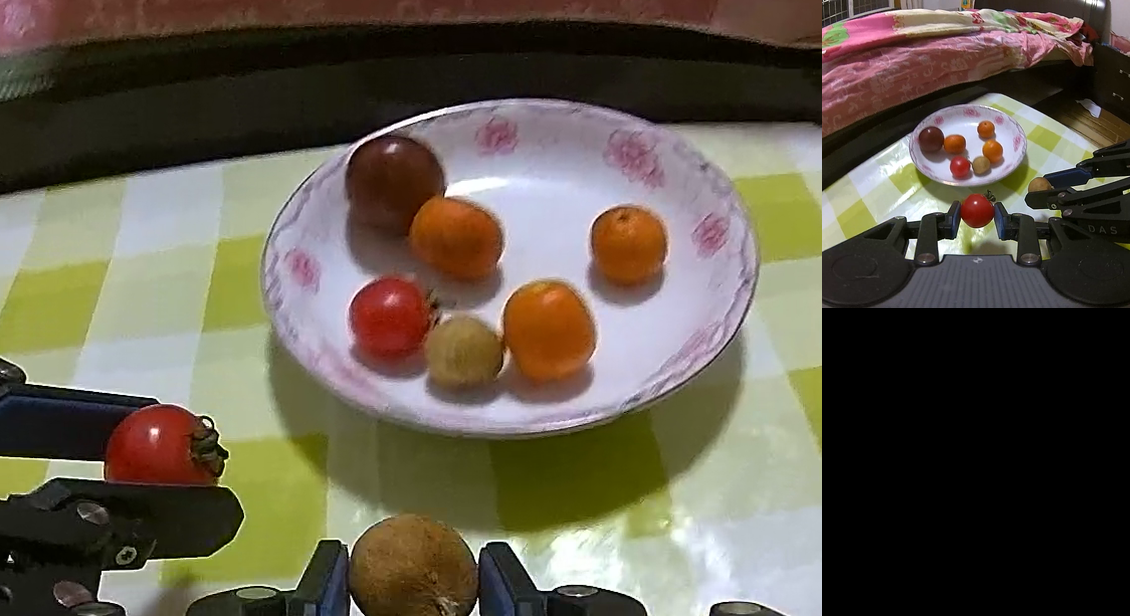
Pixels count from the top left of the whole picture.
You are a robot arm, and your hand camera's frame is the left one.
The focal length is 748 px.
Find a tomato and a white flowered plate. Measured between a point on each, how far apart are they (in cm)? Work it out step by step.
Tomato: at (160, 443), depth ≈ 17.0 cm
White flowered plate: at (692, 180), depth ≈ 28.4 cm
Offset across the image ≈ 19.9 cm
Depth offset = 28.4 - 17.0 = 11.4 cm
Total distance = √(offset across the image² + depth offset²) = √(19.9² + 11.4²) = 22.9 cm
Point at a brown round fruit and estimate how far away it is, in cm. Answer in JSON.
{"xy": [413, 577], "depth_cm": 13.5}
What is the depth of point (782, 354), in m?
0.259
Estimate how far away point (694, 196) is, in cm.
28.3
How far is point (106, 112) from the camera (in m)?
0.362
